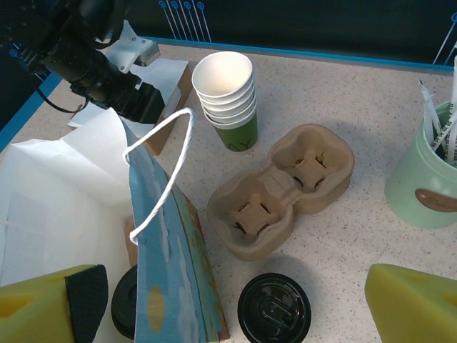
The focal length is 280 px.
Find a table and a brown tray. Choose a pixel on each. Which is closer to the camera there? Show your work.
Table: pixel (343, 93), depth ≈ 54.6 cm
Brown tray: pixel (275, 187), depth ≈ 37.7 cm
Comparison: 37.7 < 54.6
Closer to the camera: brown tray
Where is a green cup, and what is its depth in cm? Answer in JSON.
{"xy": [422, 179], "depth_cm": 32.6}
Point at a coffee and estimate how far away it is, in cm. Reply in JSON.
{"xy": [123, 307], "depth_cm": 31.1}
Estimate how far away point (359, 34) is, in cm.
55.8
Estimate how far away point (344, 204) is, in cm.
44.3
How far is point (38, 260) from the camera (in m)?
0.263
